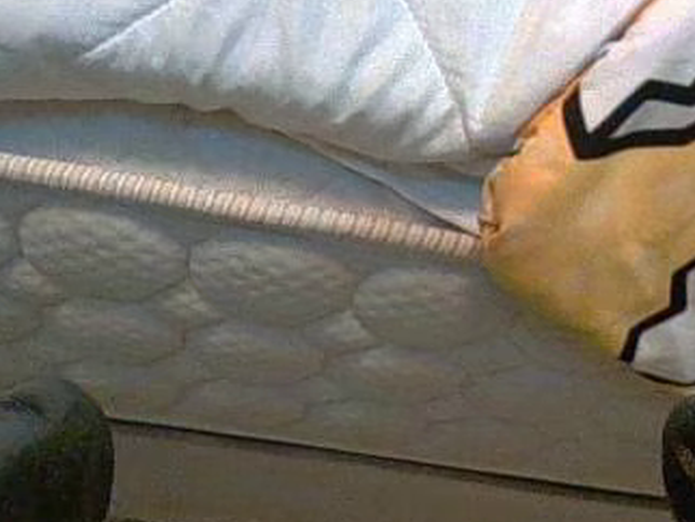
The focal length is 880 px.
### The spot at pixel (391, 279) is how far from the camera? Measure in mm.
Approx. 348 millimeters

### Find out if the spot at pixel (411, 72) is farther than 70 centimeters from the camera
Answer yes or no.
No

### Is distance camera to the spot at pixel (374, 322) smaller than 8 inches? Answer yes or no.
No

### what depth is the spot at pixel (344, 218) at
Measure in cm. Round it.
Approx. 33 centimeters

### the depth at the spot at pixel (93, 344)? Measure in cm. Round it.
Approx. 41 centimeters

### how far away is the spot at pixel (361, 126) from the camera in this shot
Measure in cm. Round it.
Approx. 30 centimeters

